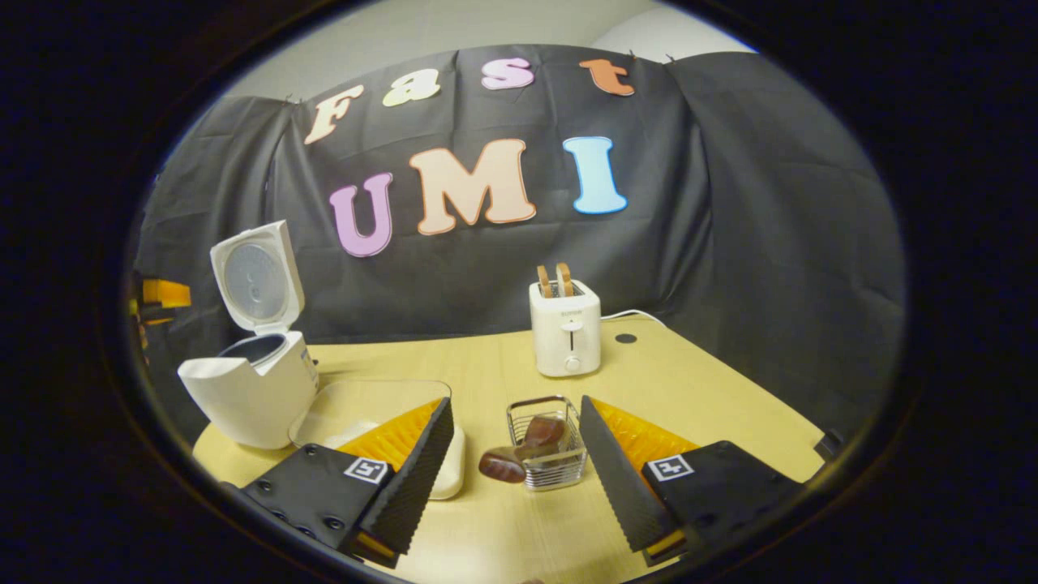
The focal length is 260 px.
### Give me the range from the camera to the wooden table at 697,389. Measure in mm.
373

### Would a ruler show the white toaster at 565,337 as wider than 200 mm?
No

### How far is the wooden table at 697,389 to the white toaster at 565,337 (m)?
0.288

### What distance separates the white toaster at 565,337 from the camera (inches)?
18.1

